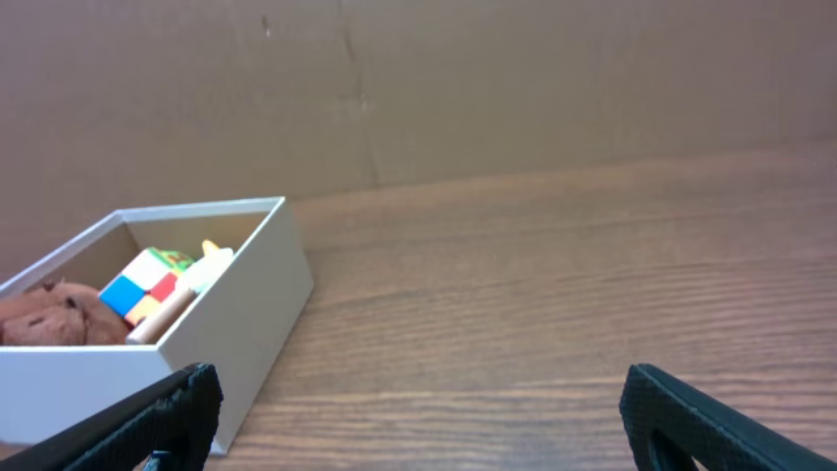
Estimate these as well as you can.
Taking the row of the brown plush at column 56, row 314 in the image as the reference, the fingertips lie below it.
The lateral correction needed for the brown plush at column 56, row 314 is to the left.
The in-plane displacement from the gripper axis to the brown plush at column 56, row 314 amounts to 25.0cm left and 10.1cm down.
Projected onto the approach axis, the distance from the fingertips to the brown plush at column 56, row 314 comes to 16.9cm.
